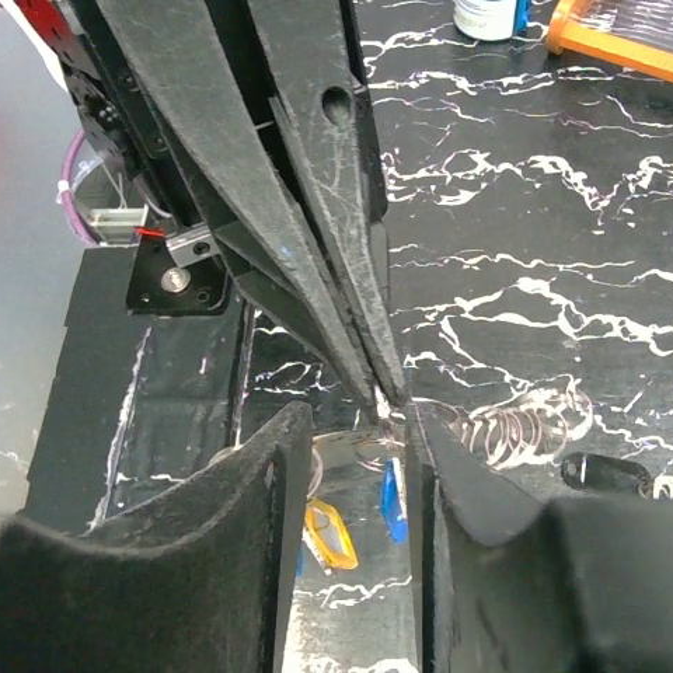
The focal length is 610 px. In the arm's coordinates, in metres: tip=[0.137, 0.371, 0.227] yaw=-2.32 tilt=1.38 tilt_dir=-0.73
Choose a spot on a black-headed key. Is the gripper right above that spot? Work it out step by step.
Black-headed key: at (604, 476)
Spot straight below the gripper: (397, 561)
Error right in the picture ~ 0.119 m
Error up in the picture ~ 0.042 m
Picture right, in the arm's axes = (cos(yaw), sin(yaw)) = (cos(-2.32), sin(-2.32)) = (-0.681, -0.732)
Picture up, in the arm's axes = (-sin(yaw), cos(yaw)) = (0.732, -0.681)
Move = error right * picture right + error up * picture up = 0.119 * (-0.681, -0.732) + 0.042 * (0.732, -0.681) = (-0.050, -0.116) m
Goal = tip + move = (0.137, 0.371) + (-0.050, -0.116) = (0.087, 0.255) m
Distance to move = sqrt((-0.050)**2 + (-0.116)**2) = 0.126 m
Lined up (within 0.02 m)? 0.126 >= 0.02, so no
